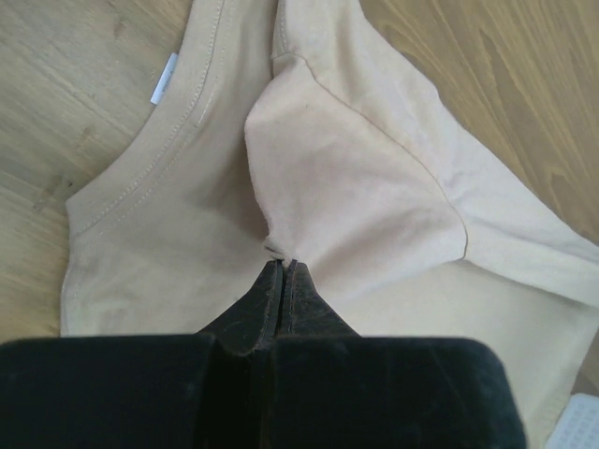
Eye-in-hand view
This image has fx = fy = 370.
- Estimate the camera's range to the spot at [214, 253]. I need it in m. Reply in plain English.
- That's 0.235 m.
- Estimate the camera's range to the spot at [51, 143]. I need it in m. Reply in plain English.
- That's 0.184 m.
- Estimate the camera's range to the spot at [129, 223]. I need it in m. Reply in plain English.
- That's 0.208 m.
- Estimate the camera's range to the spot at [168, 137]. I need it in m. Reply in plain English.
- That's 0.209 m.
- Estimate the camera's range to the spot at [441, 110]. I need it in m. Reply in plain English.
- That's 0.284 m.
